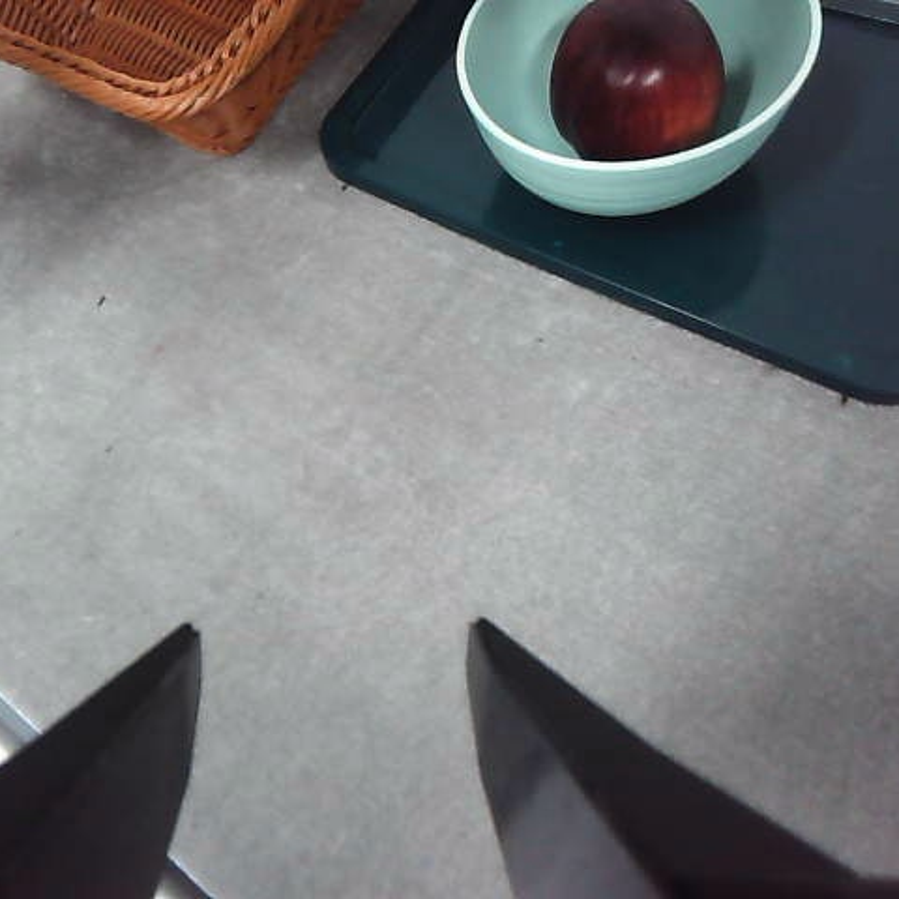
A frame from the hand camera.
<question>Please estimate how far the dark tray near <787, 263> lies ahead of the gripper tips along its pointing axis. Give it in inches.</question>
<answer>Still 8.1 in.</answer>
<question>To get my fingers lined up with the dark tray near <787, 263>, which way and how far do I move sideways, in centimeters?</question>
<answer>16.5 cm right.</answer>
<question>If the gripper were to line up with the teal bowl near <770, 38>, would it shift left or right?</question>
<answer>The answer is right.</answer>
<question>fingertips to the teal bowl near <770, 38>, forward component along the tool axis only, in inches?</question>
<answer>9.1 in or so.</answer>
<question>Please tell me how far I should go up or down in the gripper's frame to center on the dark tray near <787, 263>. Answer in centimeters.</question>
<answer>Go 2.3 cm up.</answer>
